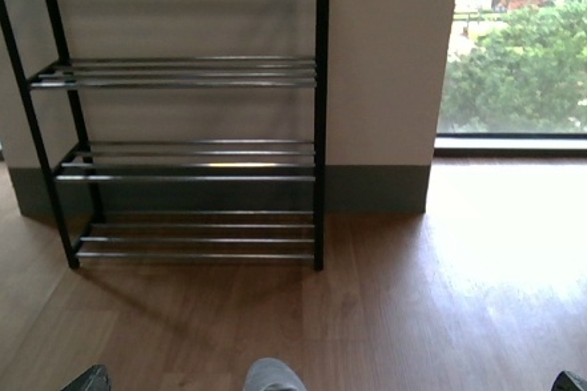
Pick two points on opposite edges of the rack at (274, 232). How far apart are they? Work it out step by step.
Real size ≈ 52.9 cm
Edges: (24, 105), (325, 105)
Size in pixels = 325 - 24 = 301 px
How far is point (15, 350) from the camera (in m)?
0.856
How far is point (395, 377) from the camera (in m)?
0.817
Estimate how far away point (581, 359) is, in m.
0.847
